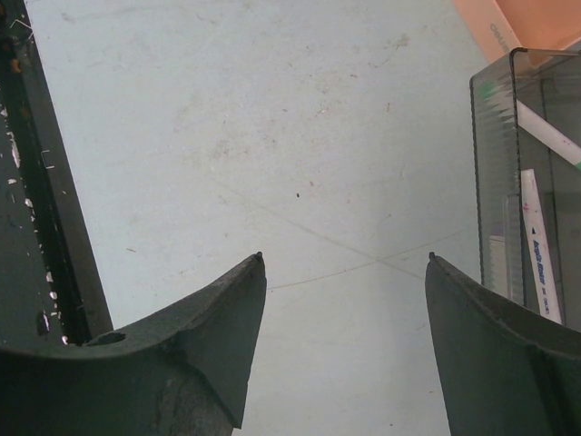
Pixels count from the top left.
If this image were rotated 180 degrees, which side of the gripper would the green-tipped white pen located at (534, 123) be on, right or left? left
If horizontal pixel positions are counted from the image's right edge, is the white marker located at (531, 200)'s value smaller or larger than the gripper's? smaller
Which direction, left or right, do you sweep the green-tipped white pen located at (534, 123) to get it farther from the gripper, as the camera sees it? right
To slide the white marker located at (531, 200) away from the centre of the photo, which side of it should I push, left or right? left
